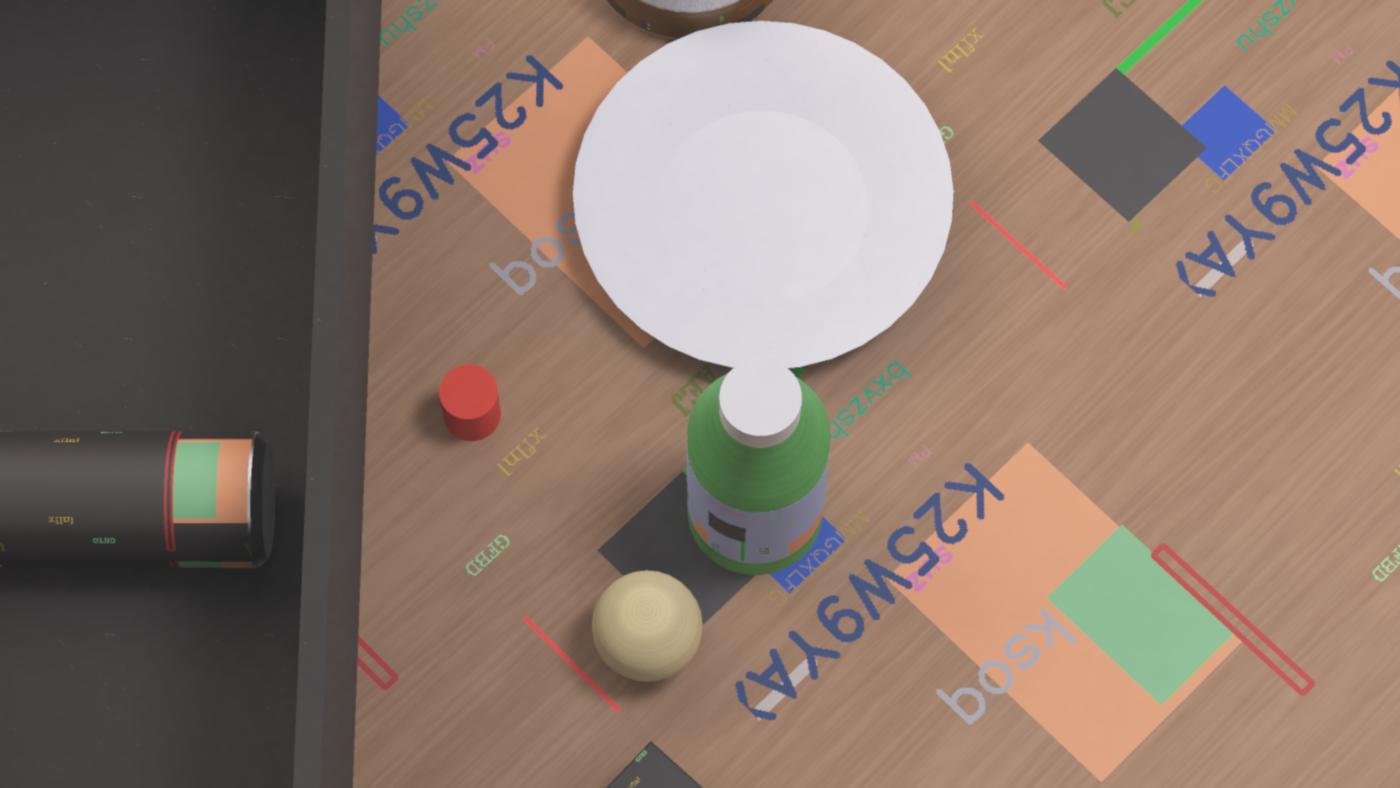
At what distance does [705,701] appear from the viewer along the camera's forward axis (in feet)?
4.700

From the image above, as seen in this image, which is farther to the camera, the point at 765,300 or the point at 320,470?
the point at 765,300

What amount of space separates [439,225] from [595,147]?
0.235 feet

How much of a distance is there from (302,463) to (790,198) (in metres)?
0.227

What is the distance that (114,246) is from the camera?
1.497 m

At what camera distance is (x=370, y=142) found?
1488 mm

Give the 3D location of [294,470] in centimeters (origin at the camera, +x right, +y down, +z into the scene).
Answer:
(-16.2, 3.0, 146.3)

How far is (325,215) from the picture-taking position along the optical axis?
4.509ft

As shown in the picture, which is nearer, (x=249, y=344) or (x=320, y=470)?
(x=320, y=470)

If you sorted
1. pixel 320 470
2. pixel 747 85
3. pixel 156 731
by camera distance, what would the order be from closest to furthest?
pixel 320 470, pixel 156 731, pixel 747 85

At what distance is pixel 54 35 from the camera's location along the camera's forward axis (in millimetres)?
1530

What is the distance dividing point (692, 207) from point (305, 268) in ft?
0.524

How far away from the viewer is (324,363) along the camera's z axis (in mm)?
1354

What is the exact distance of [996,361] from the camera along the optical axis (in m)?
1.483

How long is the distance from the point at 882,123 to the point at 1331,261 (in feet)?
0.629

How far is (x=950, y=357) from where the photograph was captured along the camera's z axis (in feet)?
4.867

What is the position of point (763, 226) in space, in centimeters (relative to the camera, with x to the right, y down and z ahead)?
(2.6, -6.8, 149.9)
